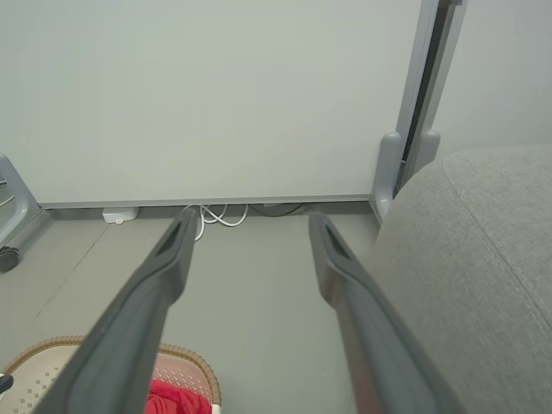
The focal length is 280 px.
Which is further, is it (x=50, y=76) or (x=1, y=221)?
(x=1, y=221)

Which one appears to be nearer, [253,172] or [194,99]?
[194,99]

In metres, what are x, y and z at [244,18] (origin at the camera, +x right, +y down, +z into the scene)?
(-0.056, -0.331, 0.481)

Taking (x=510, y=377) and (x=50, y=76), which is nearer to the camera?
(x=510, y=377)

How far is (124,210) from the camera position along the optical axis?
77.4 cm

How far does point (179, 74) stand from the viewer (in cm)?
53.6

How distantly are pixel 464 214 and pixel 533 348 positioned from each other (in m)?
0.124

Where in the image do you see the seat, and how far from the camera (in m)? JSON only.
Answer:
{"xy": [510, 230], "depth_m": 0.231}

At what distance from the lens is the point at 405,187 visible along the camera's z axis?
388mm

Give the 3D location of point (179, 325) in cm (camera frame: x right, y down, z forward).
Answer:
(-19.0, 23.2, 53.7)

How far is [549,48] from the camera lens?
502mm

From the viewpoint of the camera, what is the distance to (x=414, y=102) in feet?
1.895

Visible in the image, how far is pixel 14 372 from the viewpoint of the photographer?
32.0 centimetres

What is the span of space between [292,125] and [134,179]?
1.382 ft

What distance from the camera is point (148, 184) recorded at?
70.0 centimetres

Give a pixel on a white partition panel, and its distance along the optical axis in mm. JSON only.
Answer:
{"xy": [176, 86], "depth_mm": 551}

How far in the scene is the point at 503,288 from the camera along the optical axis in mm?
206

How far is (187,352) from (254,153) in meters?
0.436

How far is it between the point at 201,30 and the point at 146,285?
55.1cm
